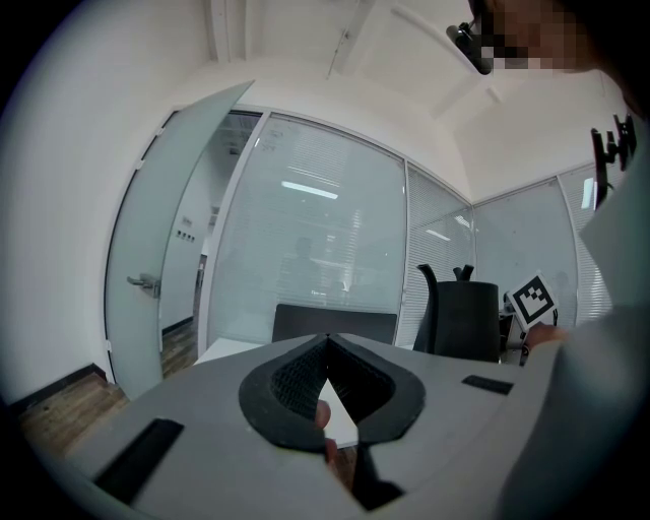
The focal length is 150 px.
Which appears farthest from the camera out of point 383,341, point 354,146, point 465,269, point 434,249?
point 434,249

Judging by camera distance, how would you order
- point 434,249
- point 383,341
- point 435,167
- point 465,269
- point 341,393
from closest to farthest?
point 341,393 → point 465,269 → point 383,341 → point 434,249 → point 435,167

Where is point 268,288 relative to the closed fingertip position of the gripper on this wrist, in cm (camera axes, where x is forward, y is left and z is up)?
(70.3, 32.8, -11.2)

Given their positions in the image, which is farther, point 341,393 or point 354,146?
point 354,146

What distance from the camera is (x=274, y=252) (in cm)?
83.9

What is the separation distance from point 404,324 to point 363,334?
1.285 feet

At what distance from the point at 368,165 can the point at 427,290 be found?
1144 mm

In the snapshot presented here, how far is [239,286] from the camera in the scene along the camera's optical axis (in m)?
0.77

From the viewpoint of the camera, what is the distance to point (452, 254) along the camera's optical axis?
1.30 m

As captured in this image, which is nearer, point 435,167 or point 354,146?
point 354,146

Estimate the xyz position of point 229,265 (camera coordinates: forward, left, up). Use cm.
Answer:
(76.5, 53.8, -3.5)

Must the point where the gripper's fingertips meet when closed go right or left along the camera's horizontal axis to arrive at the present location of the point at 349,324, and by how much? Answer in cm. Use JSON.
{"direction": "right", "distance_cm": 13.6}

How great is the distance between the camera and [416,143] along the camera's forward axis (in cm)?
133.7

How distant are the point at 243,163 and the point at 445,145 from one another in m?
2.57

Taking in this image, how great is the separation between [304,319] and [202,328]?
588 millimetres

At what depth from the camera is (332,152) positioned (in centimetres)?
100.3

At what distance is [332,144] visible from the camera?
1.01 metres

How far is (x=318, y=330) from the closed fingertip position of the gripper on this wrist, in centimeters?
81.2

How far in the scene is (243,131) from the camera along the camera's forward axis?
172.8 centimetres

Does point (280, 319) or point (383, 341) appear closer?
point (280, 319)

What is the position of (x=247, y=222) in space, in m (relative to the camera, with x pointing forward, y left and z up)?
(0.810, 0.453, 0.209)

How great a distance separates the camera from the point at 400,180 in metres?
1.17

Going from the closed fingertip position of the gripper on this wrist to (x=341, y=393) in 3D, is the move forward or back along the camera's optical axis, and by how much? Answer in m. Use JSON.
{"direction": "back", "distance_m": 0.025}

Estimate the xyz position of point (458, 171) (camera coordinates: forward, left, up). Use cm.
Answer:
(155.7, -183.9, 123.0)

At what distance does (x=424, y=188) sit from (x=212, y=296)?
1898 millimetres

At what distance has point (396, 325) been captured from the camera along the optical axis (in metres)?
1.02

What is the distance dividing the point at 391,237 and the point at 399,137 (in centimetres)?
116.4
